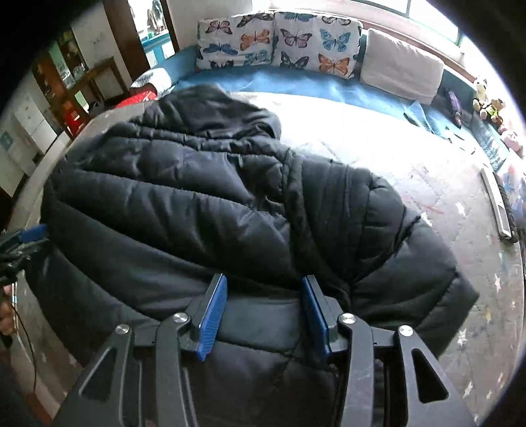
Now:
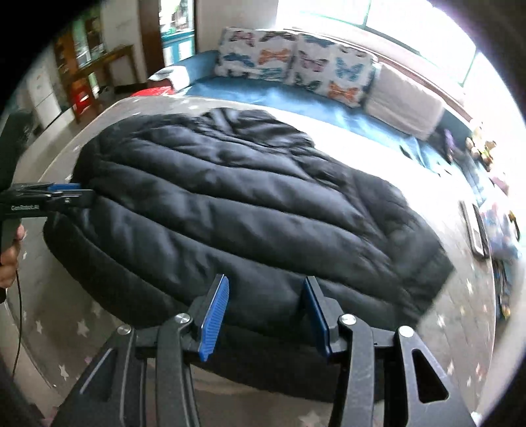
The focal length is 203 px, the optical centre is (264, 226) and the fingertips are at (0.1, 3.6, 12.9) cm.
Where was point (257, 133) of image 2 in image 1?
[196, 120]
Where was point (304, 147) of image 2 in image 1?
[253, 138]
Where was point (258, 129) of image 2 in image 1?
[197, 114]
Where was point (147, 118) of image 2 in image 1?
[91, 140]
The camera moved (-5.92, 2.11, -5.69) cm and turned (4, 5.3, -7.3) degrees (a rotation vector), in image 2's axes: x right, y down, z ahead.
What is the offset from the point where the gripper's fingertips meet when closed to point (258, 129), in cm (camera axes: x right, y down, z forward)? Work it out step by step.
Match in image 1: (197, 114)
Lens distortion: too large to triangulate
Depth ≈ 22.3 cm
Right of the camera ≈ -0.8 cm
Down from the camera ≈ -11.7 cm
From the fingertips = (right, down, depth) - fingertips = (-0.8, -11.7, 22.3) - (0.1, 3.6, 12.9) = (-0.9, -15.3, 9.4) cm
Between the fingers? no
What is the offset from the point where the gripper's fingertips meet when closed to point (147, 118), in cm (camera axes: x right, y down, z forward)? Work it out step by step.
Match in image 1: (91, 140)
Lens distortion: too large to triangulate
Depth ≈ 19.6 cm
Right of the camera ≈ -14.8 cm
Down from the camera ≈ -13.6 cm
From the fingertips = (right, down, depth) - fingertips = (-14.8, -13.6, 19.6) - (0.1, 3.6, 12.9) = (-14.9, -17.2, 6.7) cm
Between the fingers? no
